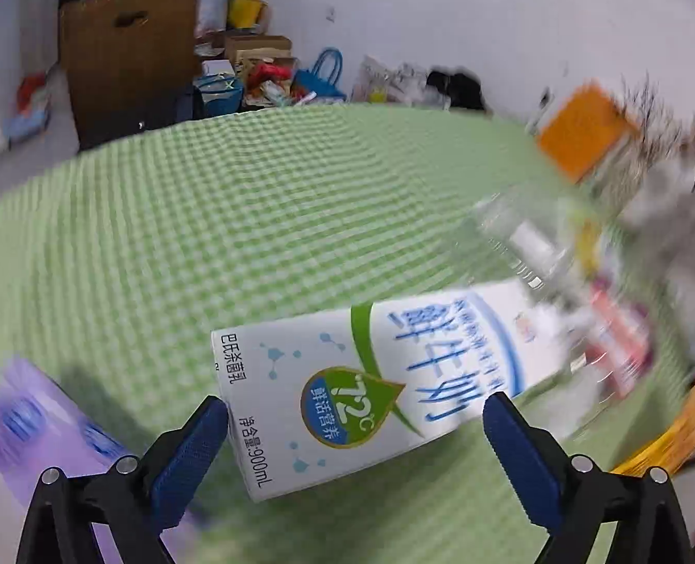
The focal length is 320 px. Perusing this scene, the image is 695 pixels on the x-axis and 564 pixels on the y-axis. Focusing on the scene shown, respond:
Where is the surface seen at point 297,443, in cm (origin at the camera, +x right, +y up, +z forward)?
(-1.9, -5.9, 10.6)

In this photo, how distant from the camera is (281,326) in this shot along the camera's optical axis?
131 millimetres

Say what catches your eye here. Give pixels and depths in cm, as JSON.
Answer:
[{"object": "milk carton", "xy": [385, 390], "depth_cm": 12.8}]

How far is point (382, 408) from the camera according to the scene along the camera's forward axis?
123mm

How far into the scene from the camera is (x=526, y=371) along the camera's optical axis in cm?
15.9

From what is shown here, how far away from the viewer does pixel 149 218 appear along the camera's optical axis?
0.22m

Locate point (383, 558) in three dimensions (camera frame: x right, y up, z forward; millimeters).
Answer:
(21, -166, 137)

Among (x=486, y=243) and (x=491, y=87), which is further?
(x=491, y=87)

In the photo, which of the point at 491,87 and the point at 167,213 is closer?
the point at 167,213

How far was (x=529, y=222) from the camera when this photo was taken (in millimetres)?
342

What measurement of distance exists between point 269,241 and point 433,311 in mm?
145

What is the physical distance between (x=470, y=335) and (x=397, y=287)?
0.10 metres

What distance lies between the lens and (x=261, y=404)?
110 mm

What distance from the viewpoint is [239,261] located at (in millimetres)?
227

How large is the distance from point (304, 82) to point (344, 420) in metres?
1.74

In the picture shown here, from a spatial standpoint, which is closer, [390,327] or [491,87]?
[390,327]

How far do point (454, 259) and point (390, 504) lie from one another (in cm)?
22.4

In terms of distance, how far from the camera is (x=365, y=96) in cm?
81.3
